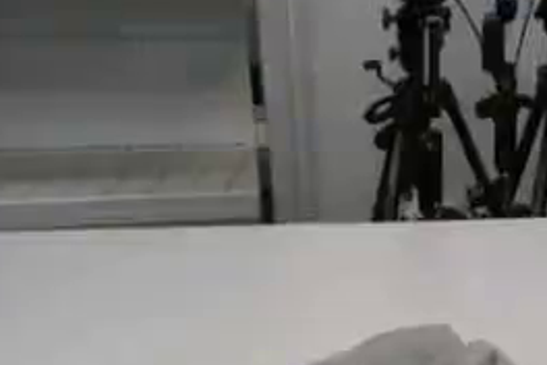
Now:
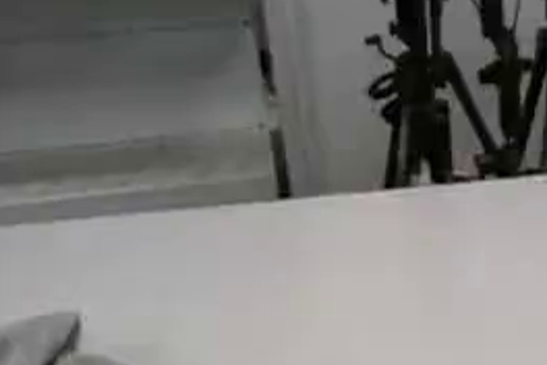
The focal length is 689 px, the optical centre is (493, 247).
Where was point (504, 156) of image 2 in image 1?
[496, 190]
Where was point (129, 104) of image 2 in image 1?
[122, 110]
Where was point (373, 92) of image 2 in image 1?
[370, 116]
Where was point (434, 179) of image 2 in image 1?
[422, 207]
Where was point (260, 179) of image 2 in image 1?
[245, 197]
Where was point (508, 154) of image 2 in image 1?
[501, 188]
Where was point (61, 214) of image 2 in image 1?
[36, 218]
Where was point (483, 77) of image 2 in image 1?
[480, 110]
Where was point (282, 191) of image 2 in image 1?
[266, 210]
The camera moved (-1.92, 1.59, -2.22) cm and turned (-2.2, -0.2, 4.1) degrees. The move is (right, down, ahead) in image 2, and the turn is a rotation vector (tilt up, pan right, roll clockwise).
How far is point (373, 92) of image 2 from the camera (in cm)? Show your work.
In image 1: (370, 116)
Lens distortion: small
Without the rotation = (370, 116) rotated by (2.2, 0.2, -4.1) degrees = (361, 98)
Disparity in x = 361 − 373 = -12 px
Pixels from centre = 361 − 493 = -132 px
Depth = (focal length × move right − pixels from centre × move ahead) / disparity = (689 × (-1.92) − (-132) × (-2.22)) / (-12) = (-1322.88 − 293.04) / (-12) = -1615.92 / (-12) = 134.7 cm
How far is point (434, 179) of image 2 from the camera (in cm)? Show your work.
In image 1: (422, 207)
Lens distortion: small
Without the rotation = (422, 207) rotated by (2.2, 0.2, -4.1) degrees = (421, 186)
Disparity in x = 421 − 434 = -13 px
Pixels from centre = 421 − 493 = -72 px
Depth = (focal length × move right − pixels from centre × move ahead) / disparity = (689 × (-1.92) − (-72) × (-2.22)) / (-13) = (-1322.88 − 159.84) / (-13) = -1482.72 / (-13) = 114.1 cm
